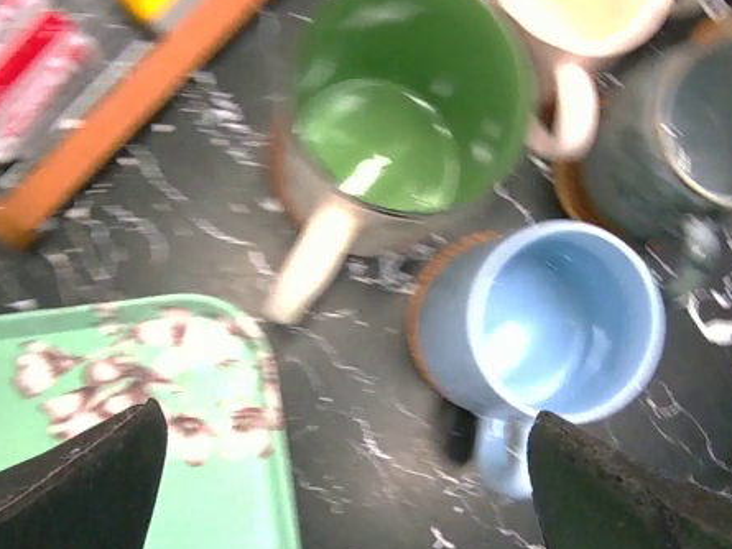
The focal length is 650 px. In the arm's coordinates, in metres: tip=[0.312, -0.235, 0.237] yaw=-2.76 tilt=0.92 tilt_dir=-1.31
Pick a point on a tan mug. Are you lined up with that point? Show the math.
Tan mug: pixel (586, 0)
Spot straight below the gripper: (289, 387)
Error right in the image ≈ 0.143 m
Error up in the image ≈ 0.195 m
Image right, in the arm's axes = (cos(yaw), sin(yaw)) = (cos(-2.76), sin(-2.76)) = (-0.928, -0.372)
Image up, in the arm's axes = (-sin(yaw), cos(yaw)) = (0.372, -0.928)
Move = error right · image right + error up · image up = 0.143 · (-0.928, -0.372) + 0.195 · (0.372, -0.928) = (-0.060, -0.234) m
Goal = tip + move = (0.312, -0.235) + (-0.060, -0.234) = (0.252, -0.469) m
Distance to move = √((-0.060)² + (-0.234)²) = 0.242 m
Lined up (within 0.02 m)? 0.242 ≥ 0.02, so no
